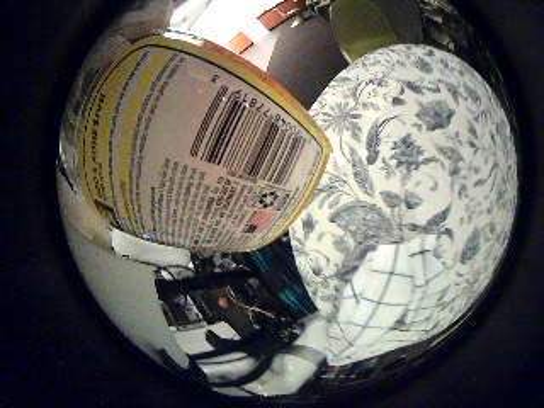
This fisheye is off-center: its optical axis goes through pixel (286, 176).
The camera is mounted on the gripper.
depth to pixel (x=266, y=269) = 0.374 meters
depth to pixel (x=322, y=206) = 0.276 meters
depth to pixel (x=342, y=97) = 0.310 meters
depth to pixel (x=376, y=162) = 0.234 meters
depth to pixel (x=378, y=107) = 0.251 meters
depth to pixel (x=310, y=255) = 0.258 meters
